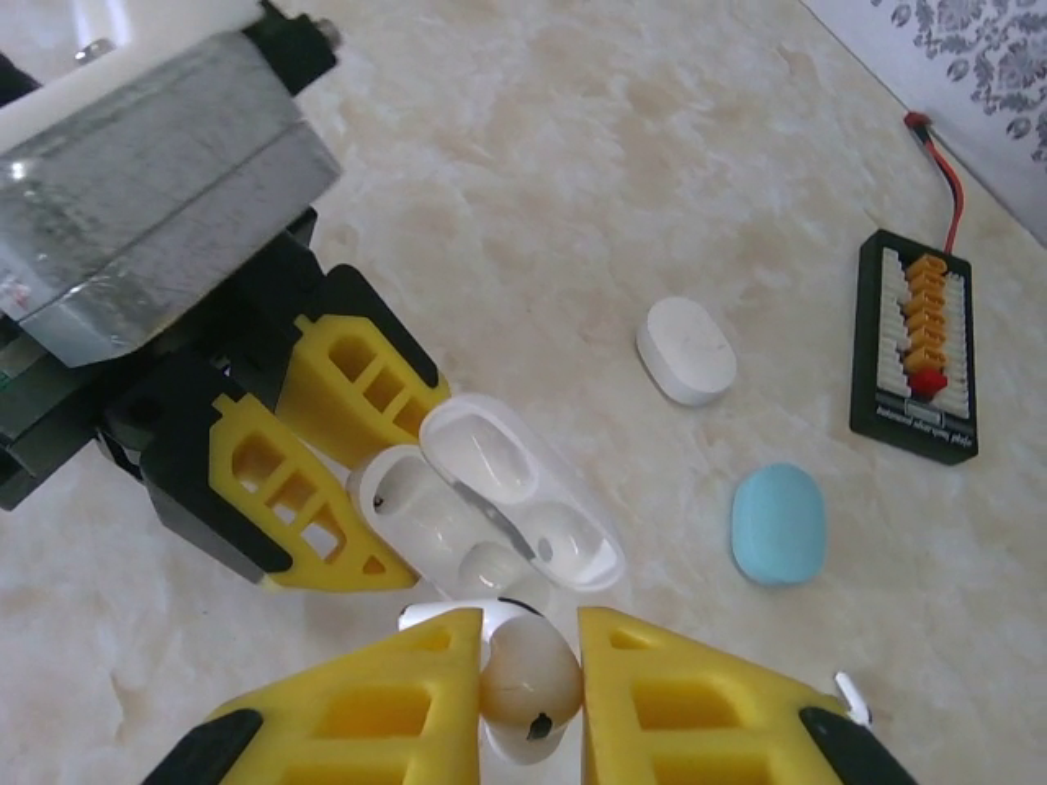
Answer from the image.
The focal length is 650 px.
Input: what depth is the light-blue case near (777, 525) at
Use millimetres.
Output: 306 mm
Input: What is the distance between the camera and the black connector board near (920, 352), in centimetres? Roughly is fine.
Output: 37 cm
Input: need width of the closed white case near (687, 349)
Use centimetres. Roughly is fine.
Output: 4 cm
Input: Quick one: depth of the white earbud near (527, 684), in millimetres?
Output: 83 mm
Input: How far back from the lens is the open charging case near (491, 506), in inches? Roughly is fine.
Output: 6 in
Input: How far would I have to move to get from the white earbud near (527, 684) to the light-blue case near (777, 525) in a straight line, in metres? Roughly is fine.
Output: 0.25 m
